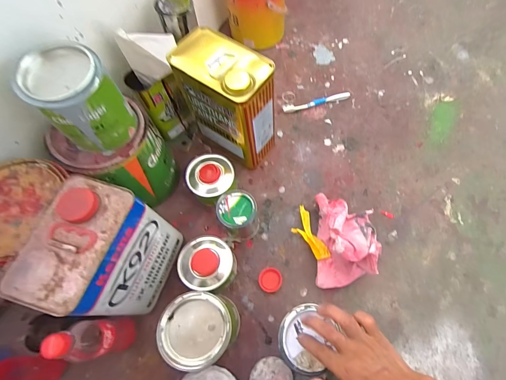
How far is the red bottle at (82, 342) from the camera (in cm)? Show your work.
Edge pixels: (39, 353), (136, 326)
True span ~ 16.1 cm
Span in the image = sqrt((136 - 39)**2 + (353 - 326)**2) = 101 px
Focal length ~ 290 px
Distance from the camera = focal length * true span / span in the image = 290 * 16.1 / 101 = 46.2 cm
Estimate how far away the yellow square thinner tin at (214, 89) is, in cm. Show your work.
Edge pixels: (197, 28), (255, 167)
True span ~ 31.9 cm
Span in the image = sqrt((255 - 197)**2 + (167 - 28)**2) = 151 px
Distance from the camera = focal length * true span / span in the image = 290 * 31.9 / 151 = 61.3 cm
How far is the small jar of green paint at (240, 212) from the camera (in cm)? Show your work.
Edge pixels: (238, 189), (238, 240)
True span ~ 10.3 cm
Span in the image = 240 - 189 = 51 px
Distance from the camera = focal length * true span / span in the image = 290 * 10.3 / 51 = 58.6 cm
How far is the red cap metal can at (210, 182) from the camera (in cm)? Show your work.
Edge pixels: (210, 153), (210, 205)
True span ~ 11.4 cm
Span in the image = 205 - 153 = 52 px
Distance from the camera = focal length * true span / span in the image = 290 * 11.4 / 52 = 63.6 cm
